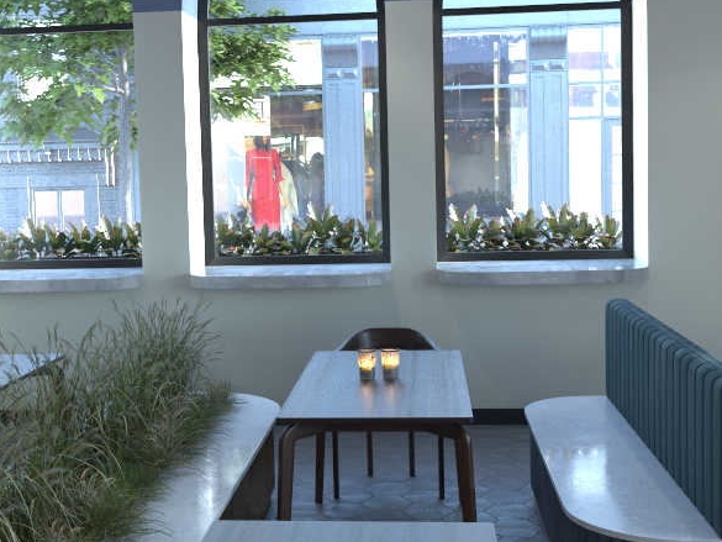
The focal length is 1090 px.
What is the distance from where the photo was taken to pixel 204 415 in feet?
15.8

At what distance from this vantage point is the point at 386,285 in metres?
6.99

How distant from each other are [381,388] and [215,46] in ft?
12.3

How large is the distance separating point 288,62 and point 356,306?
175 centimetres

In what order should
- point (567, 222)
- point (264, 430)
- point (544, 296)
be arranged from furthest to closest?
point (567, 222) > point (544, 296) > point (264, 430)

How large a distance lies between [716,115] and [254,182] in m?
2.99

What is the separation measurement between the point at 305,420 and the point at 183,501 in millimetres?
521

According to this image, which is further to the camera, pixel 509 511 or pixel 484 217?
pixel 484 217

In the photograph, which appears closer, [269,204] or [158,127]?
[158,127]

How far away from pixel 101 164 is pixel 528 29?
10.00ft

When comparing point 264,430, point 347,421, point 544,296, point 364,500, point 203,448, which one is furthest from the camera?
point 544,296

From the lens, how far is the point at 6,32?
7.46m

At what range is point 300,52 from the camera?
24.2 ft

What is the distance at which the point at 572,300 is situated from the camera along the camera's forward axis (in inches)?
273

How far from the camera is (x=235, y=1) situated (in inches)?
290

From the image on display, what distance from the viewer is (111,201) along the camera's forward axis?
755 cm

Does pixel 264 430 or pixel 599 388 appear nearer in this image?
pixel 264 430

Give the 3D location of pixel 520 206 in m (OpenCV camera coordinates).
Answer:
(1.06, -0.43, 7.39)

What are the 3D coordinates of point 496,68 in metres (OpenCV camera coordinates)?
(0.90, -1.35, 7.31)

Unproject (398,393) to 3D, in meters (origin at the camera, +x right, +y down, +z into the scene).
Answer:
(0.14, 0.48, 4.32)

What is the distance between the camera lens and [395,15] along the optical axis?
683 cm

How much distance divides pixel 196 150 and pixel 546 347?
2634 mm

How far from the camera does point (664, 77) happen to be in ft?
22.2
